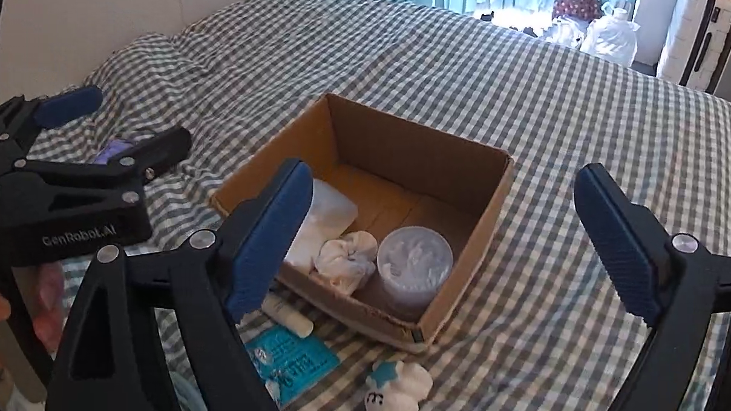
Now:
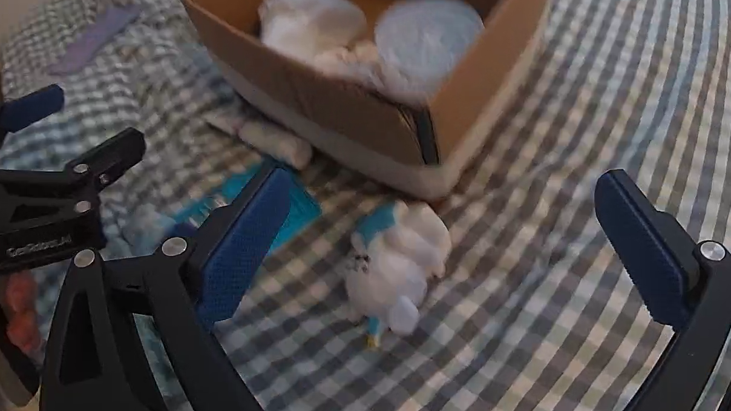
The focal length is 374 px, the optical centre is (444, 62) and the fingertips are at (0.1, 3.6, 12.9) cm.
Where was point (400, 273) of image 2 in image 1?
[404, 404]
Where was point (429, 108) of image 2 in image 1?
[420, 327]
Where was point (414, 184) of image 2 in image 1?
[405, 347]
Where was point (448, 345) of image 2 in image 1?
out of view
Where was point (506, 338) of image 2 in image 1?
out of view
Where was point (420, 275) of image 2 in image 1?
[415, 402]
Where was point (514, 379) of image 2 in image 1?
out of view
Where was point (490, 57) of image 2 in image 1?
[456, 280]
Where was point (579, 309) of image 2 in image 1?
out of view
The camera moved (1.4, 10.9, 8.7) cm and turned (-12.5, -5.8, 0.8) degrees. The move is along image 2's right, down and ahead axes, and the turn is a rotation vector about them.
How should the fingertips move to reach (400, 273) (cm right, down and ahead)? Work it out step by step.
Match in image 1: (404, 404)
Lens distortion: too large to triangulate
Estimated depth ≈ 15.3 cm
Right of the camera ≈ -2.1 cm
Down from the camera ≈ 9.8 cm
Offset = (right, down, depth) − fingertips = (-2.1, 9.8, 15.3) − (0.1, 3.6, 12.9) = (-2.2, 6.2, 2.4) cm
Between the fingers? no
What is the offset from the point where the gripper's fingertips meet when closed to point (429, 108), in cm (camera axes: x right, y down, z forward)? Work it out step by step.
Match in image 1: (420, 327)
Lens distortion: too large to triangulate
Estimated depth ≈ 14.5 cm
Right of the camera = (x − centre x) × depth / focal length = (429 − 444) × 14.5 / 374 = -0.6 cm
Down from the camera = (y − centre y) × depth / focal length = (108 − 62) × 14.5 / 374 = 1.8 cm
Offset = (right, down, depth) − fingertips = (-0.6, 1.8, 14.5) − (0.1, 3.6, 12.9) = (-0.7, -1.8, 1.6) cm
Between the fingers? no
